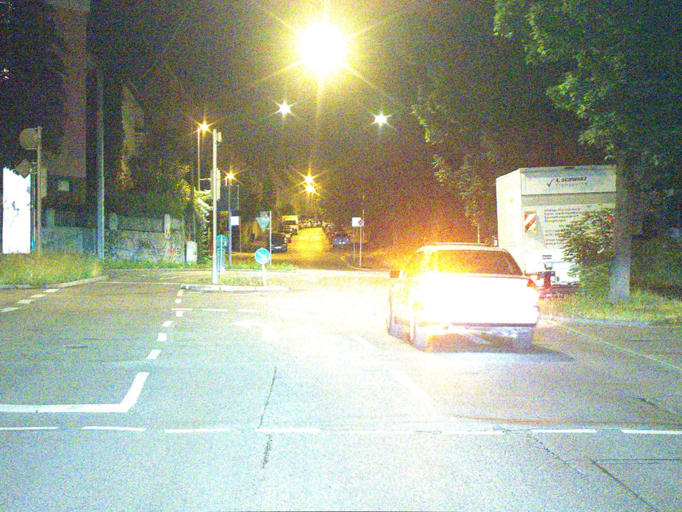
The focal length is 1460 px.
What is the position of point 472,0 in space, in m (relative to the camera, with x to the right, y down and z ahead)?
(3.84, -7.41, 42.70)

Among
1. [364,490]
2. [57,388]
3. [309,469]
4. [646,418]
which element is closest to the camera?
[364,490]

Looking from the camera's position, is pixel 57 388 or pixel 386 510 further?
pixel 57 388

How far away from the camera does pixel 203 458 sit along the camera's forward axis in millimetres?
10152

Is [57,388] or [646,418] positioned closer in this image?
[646,418]

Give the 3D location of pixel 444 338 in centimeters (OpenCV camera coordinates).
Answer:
(138, 109, 1956)

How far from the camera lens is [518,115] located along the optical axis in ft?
139

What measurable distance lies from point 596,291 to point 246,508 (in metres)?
22.2

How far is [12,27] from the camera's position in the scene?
1959 inches

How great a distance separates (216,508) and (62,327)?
50.0 feet

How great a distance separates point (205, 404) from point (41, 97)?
3758cm

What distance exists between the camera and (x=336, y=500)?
849 centimetres

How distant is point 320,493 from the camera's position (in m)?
8.78

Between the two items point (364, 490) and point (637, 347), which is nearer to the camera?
point (364, 490)

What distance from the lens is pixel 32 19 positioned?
51.2 m

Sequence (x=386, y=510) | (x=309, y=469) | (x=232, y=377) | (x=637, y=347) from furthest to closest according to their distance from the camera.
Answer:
(x=637, y=347)
(x=232, y=377)
(x=309, y=469)
(x=386, y=510)

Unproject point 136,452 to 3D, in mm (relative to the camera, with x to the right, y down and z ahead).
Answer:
(-1469, 1402, 10476)

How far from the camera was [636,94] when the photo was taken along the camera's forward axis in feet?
86.5

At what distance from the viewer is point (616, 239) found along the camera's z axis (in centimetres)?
2964

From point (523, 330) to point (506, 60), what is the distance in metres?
25.0

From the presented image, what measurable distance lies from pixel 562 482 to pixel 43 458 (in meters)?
3.55

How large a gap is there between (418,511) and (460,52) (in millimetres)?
37148

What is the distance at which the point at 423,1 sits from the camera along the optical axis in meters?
44.5
